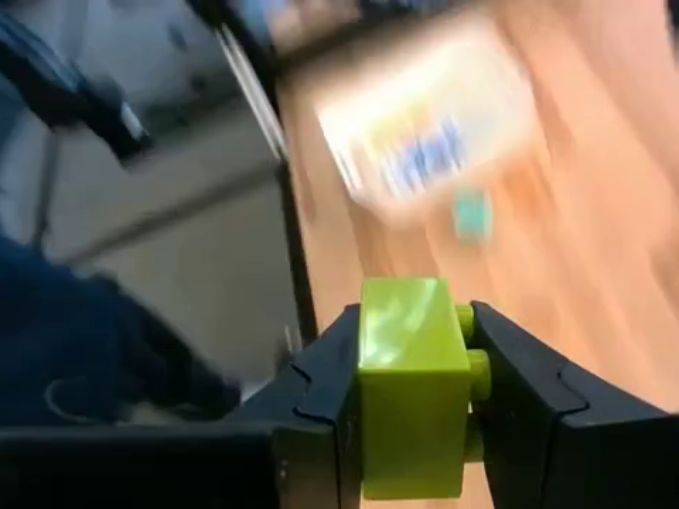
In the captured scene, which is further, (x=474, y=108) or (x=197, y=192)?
(x=197, y=192)

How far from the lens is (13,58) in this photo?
66.2 cm

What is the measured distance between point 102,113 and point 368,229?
0.453 metres

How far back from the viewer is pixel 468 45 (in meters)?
0.493

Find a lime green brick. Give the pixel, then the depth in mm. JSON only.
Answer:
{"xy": [413, 382], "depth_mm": 77}

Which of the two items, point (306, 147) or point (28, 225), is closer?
point (306, 147)

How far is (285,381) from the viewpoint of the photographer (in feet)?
0.232

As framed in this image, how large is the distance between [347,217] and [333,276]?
0.240ft

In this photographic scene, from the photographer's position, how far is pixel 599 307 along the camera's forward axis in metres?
0.382

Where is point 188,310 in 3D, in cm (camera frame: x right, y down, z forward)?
(-53.4, 20.0, 171.1)

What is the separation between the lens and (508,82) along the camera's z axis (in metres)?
0.512

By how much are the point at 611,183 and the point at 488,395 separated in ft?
1.381

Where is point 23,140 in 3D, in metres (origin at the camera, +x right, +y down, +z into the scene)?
(-1.790, -0.649, 2.772)

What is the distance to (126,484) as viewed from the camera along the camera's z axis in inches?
1.49

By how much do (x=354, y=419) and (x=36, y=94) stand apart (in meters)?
0.800

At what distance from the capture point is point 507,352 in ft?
0.252

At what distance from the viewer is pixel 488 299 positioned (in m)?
0.428

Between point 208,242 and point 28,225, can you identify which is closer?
point 208,242
